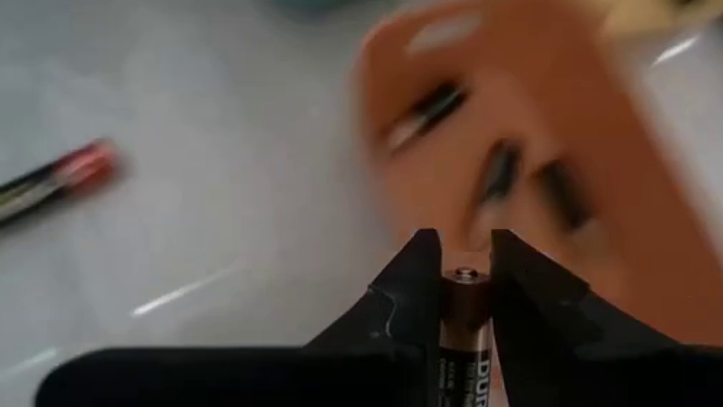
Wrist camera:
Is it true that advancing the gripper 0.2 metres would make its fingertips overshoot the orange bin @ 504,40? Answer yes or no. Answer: yes
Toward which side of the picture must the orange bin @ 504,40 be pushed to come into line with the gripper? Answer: left
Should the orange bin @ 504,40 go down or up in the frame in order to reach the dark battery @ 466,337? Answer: down
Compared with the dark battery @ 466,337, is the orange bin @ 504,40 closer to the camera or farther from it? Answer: farther
